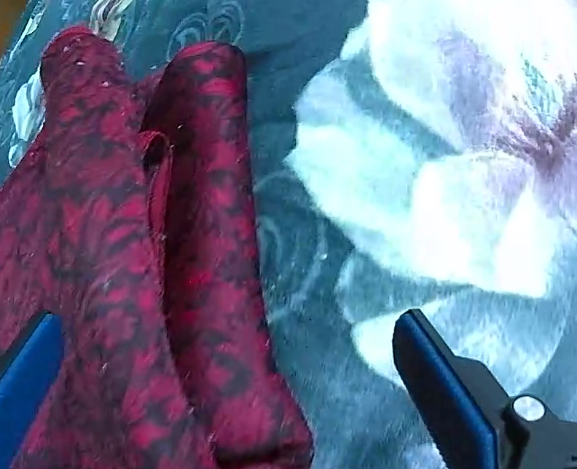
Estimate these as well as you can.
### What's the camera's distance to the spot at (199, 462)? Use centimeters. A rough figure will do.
11 cm

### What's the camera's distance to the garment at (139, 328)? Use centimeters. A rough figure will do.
12 cm

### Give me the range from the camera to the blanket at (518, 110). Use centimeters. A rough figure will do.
13 cm

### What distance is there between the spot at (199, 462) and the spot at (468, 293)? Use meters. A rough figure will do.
0.09 m

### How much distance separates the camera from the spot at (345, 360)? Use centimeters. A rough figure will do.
14 cm

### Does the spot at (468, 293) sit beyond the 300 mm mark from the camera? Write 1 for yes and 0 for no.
0

